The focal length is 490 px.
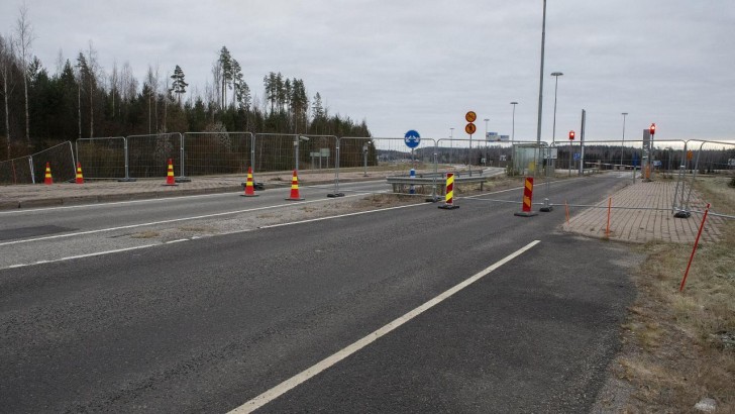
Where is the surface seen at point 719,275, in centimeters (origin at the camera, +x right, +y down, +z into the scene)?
(492, 95, 692)

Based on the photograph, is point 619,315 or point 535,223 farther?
point 535,223

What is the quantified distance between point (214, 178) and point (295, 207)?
11.6 meters

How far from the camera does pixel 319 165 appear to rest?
2800cm

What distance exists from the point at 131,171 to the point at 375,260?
2157 cm

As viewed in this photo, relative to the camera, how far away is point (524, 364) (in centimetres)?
404

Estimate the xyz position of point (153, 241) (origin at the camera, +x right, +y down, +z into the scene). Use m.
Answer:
(-3.72, 0.61, 8.60)

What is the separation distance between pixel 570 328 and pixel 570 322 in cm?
19

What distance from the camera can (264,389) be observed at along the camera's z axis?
11.5ft

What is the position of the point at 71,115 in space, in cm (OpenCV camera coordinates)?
(-3518, -1085, 5869)

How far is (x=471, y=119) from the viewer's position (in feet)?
63.1

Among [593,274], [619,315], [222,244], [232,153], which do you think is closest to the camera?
[619,315]

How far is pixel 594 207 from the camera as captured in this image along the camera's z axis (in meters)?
15.0

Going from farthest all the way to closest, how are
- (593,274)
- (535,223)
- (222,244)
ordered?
(535,223)
(222,244)
(593,274)

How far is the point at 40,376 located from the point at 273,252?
4498 mm

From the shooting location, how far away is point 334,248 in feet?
27.7

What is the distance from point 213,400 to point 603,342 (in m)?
3.41

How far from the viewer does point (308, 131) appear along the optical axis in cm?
7825

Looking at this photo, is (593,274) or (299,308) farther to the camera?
(593,274)

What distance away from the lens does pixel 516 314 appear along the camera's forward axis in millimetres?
5250

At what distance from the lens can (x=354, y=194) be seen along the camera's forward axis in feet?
62.4

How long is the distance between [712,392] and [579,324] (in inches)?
58.6

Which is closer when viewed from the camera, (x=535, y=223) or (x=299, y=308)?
(x=299, y=308)
